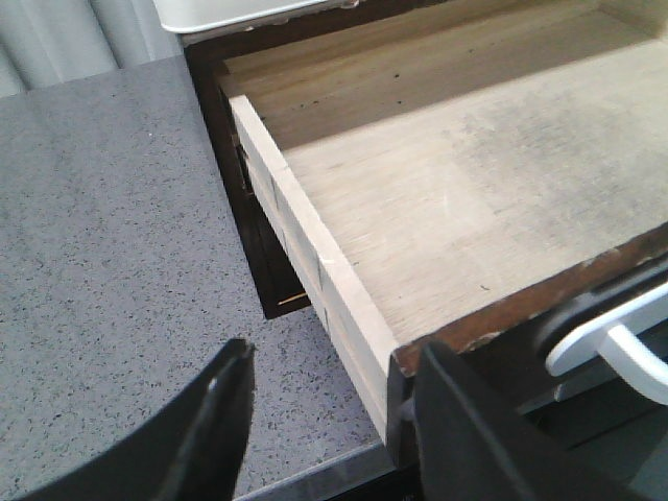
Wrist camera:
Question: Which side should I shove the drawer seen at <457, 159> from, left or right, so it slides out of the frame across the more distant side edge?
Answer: right

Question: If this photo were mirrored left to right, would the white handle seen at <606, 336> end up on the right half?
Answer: no

